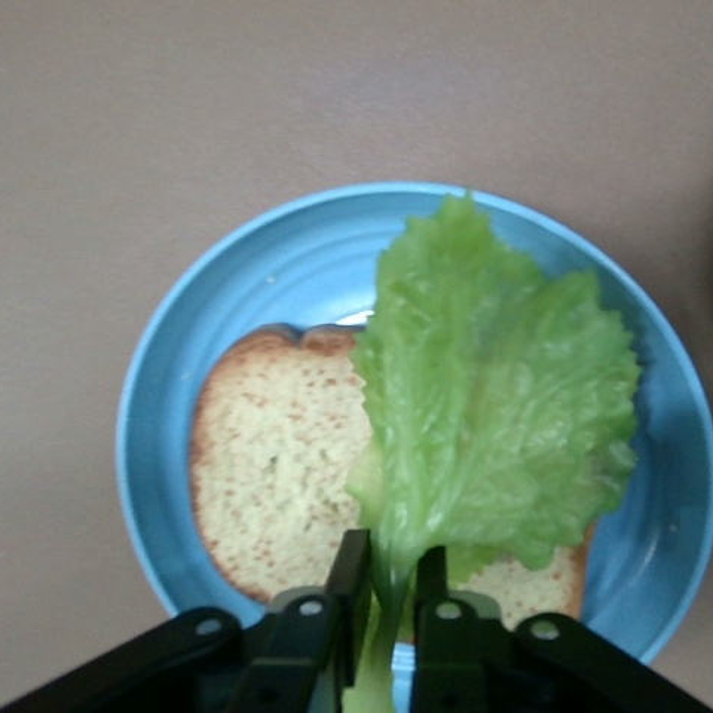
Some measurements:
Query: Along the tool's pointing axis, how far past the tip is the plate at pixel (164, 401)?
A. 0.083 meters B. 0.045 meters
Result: B
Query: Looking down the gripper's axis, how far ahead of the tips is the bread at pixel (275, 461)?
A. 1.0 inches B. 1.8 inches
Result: A
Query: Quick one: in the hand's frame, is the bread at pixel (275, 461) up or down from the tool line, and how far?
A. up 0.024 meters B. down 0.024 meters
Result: A
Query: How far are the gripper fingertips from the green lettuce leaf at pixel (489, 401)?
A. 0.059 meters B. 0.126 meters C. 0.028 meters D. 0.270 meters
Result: A
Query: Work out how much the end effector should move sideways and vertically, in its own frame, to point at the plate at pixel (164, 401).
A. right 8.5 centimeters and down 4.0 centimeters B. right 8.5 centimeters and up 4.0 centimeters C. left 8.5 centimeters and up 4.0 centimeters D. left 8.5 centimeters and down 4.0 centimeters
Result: C
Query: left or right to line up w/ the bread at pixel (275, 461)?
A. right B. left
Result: B
